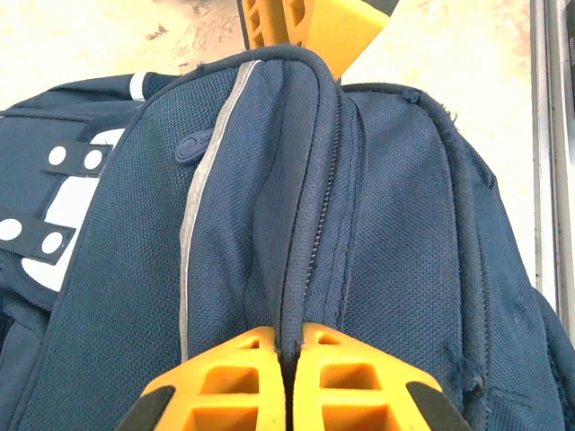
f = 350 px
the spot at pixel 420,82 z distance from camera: 14.8 inches
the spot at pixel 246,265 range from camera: 4.7 inches
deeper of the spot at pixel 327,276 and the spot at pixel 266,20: the spot at pixel 266,20
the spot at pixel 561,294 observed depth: 10.7 inches
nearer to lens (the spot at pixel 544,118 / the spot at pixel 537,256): the spot at pixel 537,256
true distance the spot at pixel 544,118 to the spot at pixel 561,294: 7.1 inches
